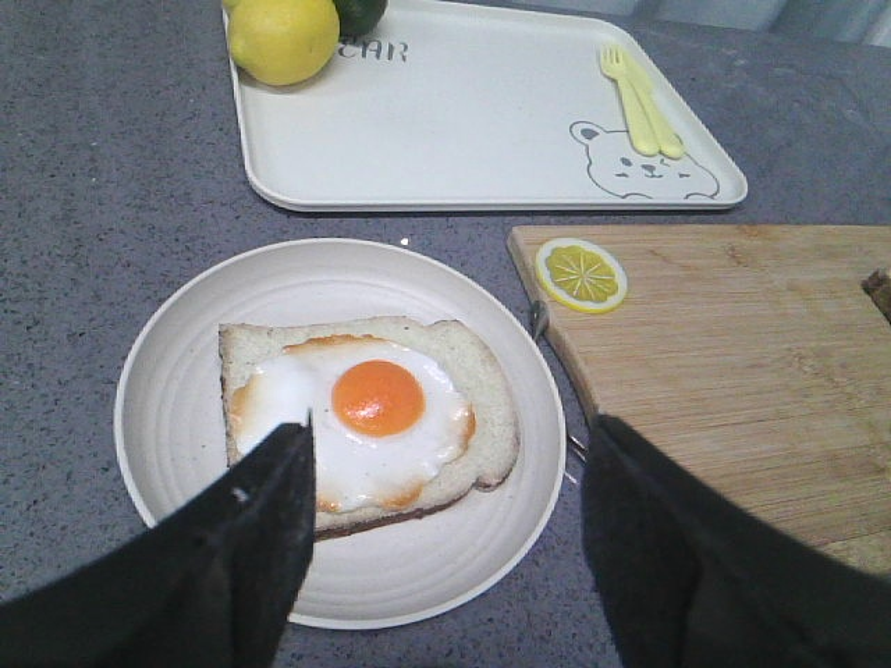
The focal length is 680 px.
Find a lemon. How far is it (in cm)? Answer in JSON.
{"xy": [579, 274], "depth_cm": 40.9}
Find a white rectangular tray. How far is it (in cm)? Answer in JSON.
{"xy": [475, 107], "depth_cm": 53.5}
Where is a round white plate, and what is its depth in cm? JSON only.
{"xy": [409, 571], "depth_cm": 28.3}
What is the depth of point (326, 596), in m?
0.27
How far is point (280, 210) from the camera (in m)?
0.41
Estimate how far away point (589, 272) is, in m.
0.41
